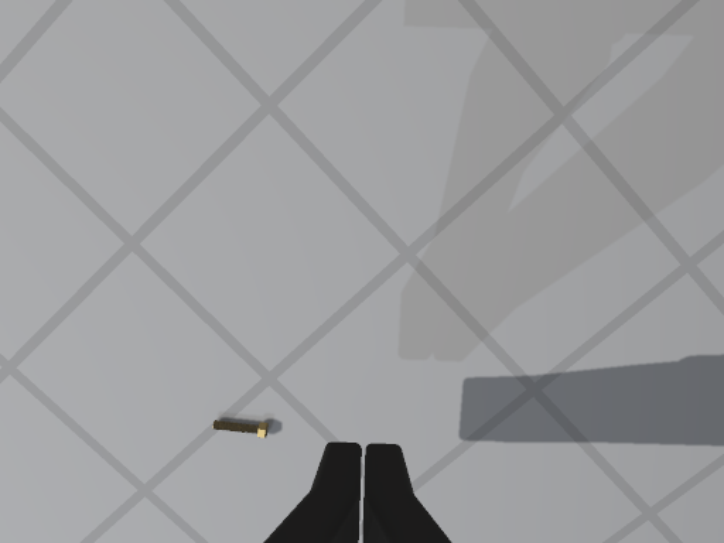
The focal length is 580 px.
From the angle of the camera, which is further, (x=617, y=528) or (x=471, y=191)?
(x=617, y=528)

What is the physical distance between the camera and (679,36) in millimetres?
161

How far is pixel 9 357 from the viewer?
187 mm

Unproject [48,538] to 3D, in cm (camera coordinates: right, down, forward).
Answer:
(-10.8, 9.2, 20.1)

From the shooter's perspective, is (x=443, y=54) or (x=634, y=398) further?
(x=634, y=398)

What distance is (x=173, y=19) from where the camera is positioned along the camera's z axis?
6.44 inches

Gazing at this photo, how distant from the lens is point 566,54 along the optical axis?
163mm

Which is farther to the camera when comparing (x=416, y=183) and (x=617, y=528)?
(x=617, y=528)

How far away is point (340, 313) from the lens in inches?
7.11

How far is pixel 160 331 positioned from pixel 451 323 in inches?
3.60

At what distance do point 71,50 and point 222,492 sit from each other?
0.475ft

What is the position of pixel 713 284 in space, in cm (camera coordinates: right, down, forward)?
(10.6, 0.4, 17.6)

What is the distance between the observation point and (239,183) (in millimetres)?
173

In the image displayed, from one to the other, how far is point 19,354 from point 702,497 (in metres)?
0.226

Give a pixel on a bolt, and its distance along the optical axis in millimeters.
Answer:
(243, 427), 186 millimeters

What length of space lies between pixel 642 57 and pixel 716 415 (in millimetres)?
113

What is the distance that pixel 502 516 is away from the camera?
0.194m

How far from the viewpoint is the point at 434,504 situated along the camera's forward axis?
19.4 centimetres
